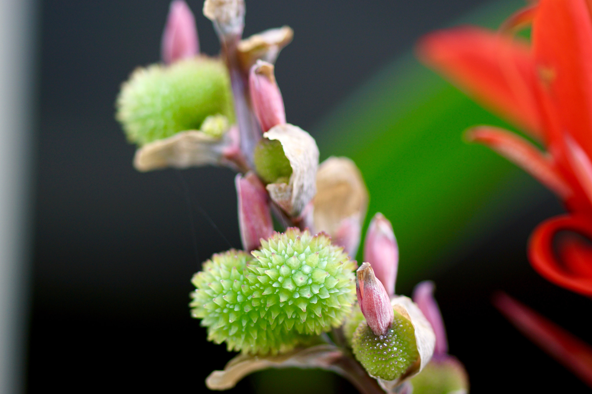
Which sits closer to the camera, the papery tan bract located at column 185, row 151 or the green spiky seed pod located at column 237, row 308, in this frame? The green spiky seed pod
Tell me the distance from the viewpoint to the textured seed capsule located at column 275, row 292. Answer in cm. About 9.3 cm
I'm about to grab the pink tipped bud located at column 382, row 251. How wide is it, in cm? About 0.6 cm
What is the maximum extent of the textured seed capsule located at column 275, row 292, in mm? About 24 mm
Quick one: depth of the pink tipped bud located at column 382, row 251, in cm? About 11.0 cm
